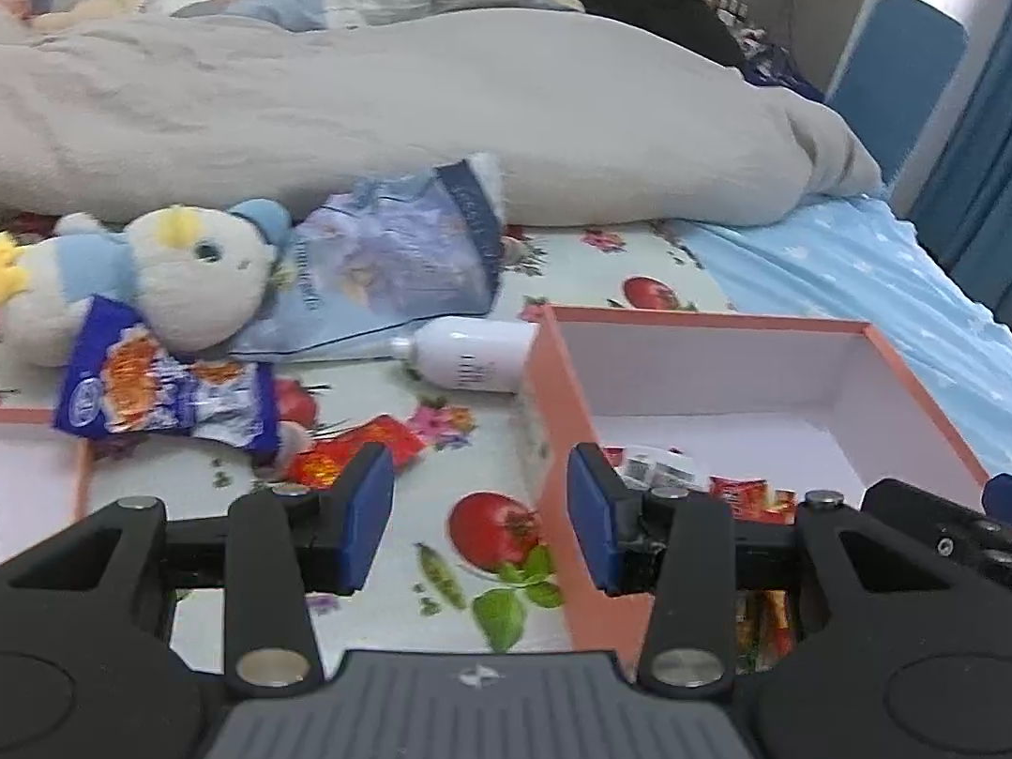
Question: To push the white bottle located at (473, 353) away from the plush toy, should I put my hand on the right or left side of the white bottle located at (473, 353), as seen from the camera?
a. left
b. right
Answer: a

Question: Sweeping the white bottle located at (473, 353) away from the plush toy means moving it which way in the image, left or right?
a. right
b. left
Answer: a

